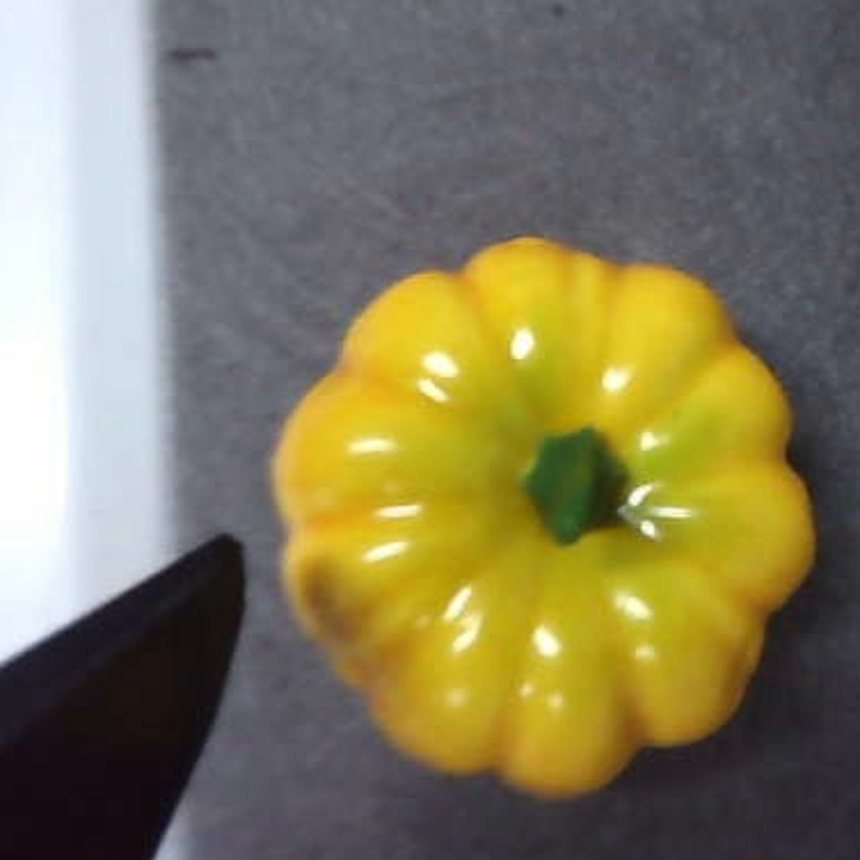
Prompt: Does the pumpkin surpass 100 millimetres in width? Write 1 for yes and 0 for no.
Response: 0

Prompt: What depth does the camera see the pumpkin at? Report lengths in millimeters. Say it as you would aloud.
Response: One hundred thirty-nine millimetres

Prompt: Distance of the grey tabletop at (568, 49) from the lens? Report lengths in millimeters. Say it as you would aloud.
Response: Two hundred twelve millimetres

